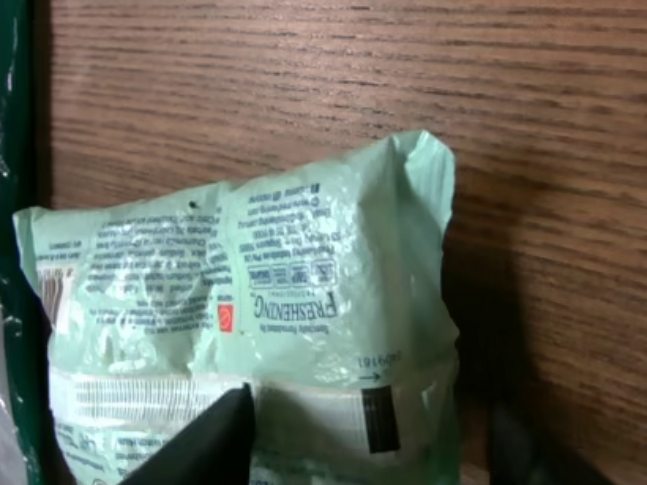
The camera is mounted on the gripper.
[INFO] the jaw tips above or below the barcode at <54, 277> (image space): Below.
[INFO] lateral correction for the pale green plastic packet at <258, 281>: Left.
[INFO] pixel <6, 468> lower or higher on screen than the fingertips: Lower.
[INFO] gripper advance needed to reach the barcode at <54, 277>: 2 cm.
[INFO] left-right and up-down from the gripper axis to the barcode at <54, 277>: 7 cm to the left and 2 cm up.
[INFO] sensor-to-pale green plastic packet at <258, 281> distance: 9 cm.
